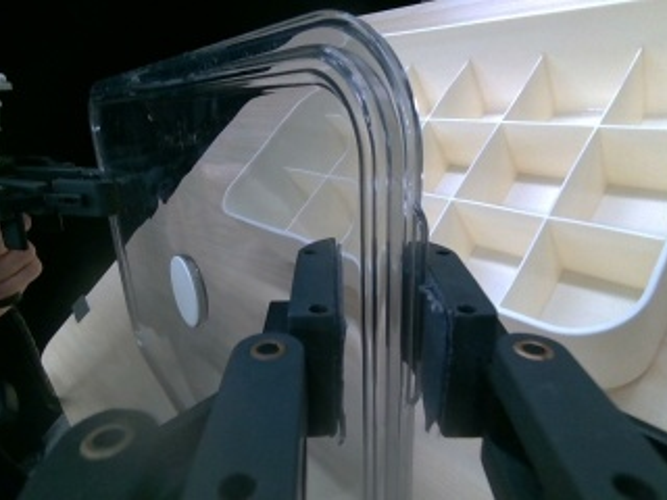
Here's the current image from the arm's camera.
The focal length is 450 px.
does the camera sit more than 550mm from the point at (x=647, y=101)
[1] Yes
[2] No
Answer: 2
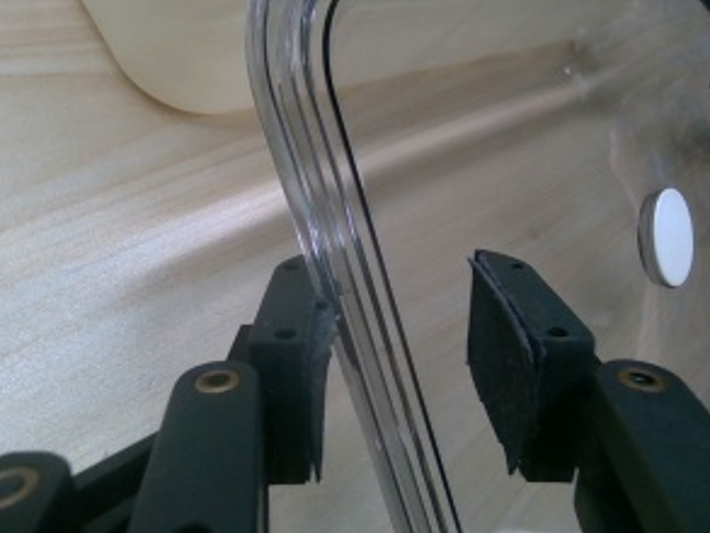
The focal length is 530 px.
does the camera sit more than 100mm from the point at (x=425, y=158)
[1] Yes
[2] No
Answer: 1
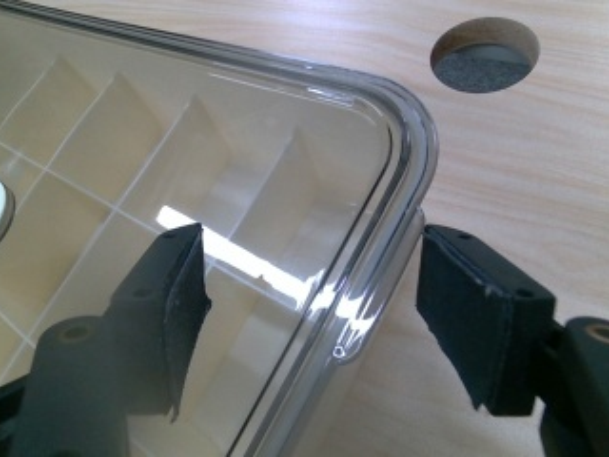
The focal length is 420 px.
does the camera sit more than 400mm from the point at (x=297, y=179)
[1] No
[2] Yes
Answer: 1
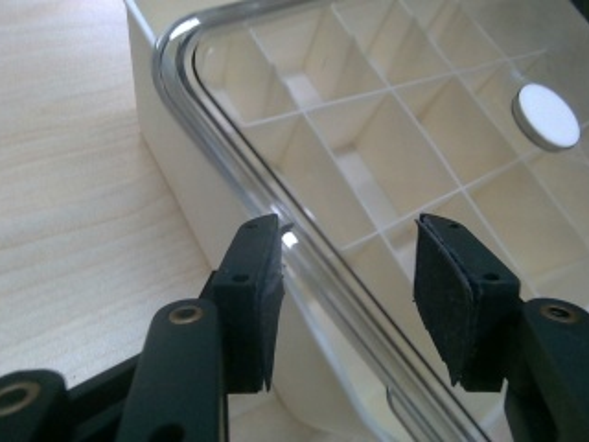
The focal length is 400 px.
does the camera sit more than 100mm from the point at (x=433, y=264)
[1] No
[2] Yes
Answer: 1
